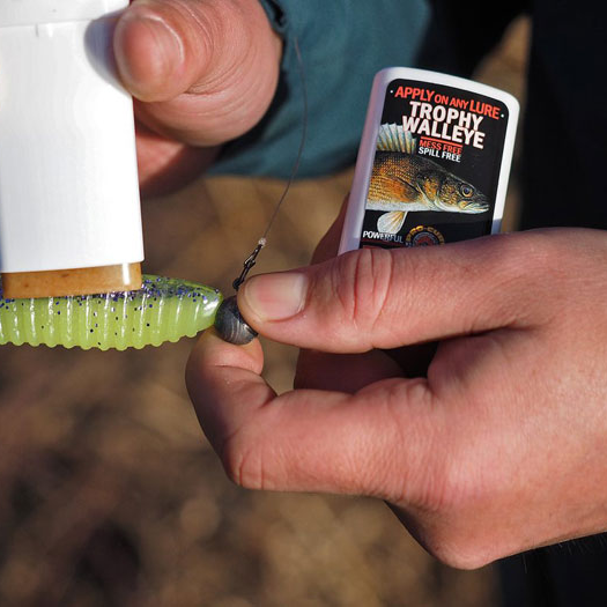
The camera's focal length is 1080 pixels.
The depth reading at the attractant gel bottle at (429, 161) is 11 inches.
